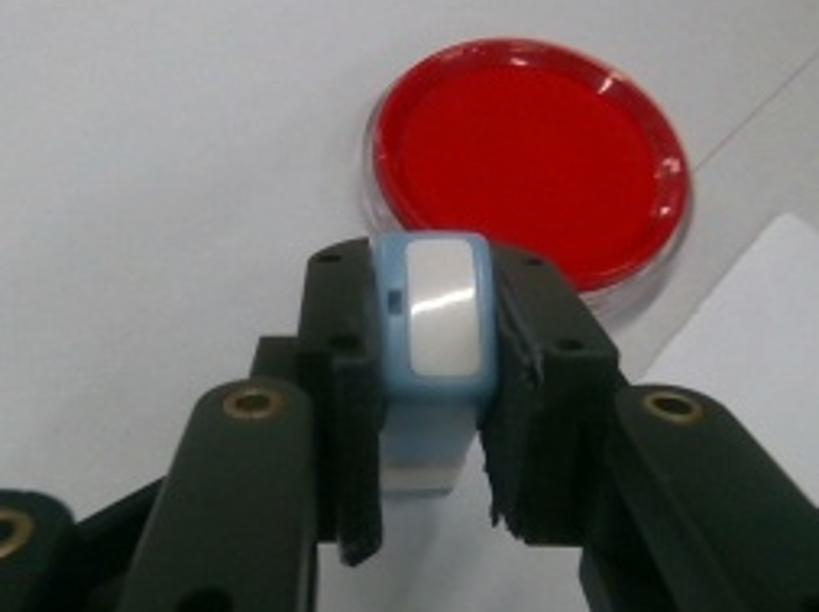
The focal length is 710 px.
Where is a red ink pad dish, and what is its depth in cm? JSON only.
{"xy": [532, 160], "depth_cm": 16.6}
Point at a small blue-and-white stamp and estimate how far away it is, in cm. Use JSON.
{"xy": [428, 328], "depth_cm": 9.9}
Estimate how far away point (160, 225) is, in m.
0.164
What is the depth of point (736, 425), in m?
0.076
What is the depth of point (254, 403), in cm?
8.1
